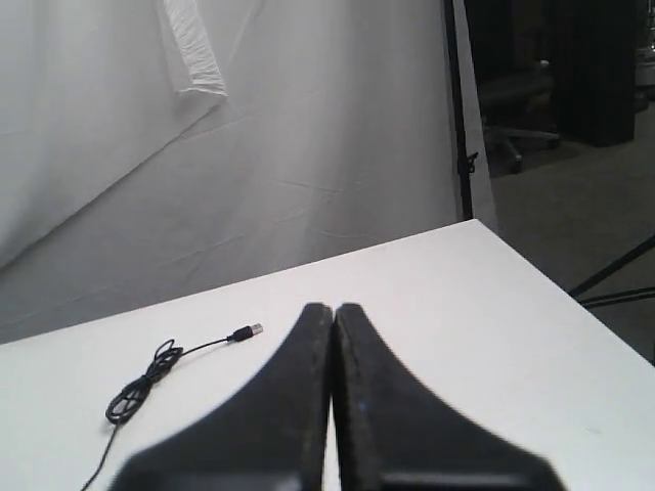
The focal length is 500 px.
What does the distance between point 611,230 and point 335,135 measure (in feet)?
3.506

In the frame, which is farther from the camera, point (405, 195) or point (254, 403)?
point (405, 195)

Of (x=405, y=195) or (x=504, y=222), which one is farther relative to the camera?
(x=504, y=222)

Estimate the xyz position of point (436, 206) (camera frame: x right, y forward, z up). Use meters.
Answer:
(0.225, 1.034, 0.038)

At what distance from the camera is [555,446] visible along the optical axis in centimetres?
35.7

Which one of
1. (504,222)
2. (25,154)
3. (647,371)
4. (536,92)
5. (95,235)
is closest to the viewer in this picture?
(647,371)

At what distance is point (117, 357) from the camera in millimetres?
597

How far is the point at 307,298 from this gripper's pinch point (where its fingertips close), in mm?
505

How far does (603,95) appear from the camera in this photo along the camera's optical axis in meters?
1.998

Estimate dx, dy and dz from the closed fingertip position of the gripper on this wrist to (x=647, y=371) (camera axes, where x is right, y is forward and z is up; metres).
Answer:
(0.247, 0.275, -0.081)

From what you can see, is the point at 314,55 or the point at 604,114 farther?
the point at 604,114

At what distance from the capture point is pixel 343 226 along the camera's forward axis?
1020 mm

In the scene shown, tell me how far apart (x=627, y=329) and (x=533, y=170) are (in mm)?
1050

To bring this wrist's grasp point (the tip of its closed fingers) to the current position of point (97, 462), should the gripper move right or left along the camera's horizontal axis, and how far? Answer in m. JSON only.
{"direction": "left", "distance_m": 0.202}

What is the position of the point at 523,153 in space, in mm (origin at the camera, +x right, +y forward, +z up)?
(872, 2246, 314)

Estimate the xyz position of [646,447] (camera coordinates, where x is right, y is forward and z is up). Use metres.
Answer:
(0.214, 0.339, -0.149)

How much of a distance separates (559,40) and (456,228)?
5.651 ft

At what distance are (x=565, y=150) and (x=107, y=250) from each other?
1.962 metres

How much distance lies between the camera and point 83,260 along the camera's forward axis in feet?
3.203

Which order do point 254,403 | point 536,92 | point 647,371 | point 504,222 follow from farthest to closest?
1. point 536,92
2. point 504,222
3. point 647,371
4. point 254,403

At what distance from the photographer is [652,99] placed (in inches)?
95.30

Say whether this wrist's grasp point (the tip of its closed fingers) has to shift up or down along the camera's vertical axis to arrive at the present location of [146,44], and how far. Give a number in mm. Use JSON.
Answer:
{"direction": "up", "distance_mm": 332}

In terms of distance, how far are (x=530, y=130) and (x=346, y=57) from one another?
1.511 meters

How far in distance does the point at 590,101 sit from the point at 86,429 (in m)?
2.126

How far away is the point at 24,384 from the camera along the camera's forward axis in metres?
0.588

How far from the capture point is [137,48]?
0.841 metres

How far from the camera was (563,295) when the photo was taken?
50.6cm
